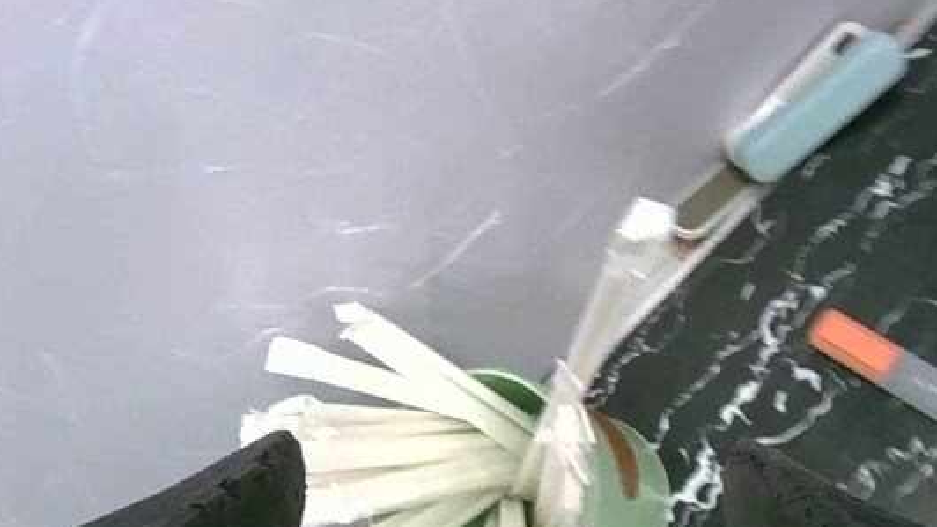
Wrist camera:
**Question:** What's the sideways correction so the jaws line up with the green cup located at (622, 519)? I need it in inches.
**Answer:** It comes to 2.2 inches to the right.

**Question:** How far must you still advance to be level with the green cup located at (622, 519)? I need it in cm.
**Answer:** 11.7 centimetres or so.

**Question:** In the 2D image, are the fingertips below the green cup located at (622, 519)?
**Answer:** No.

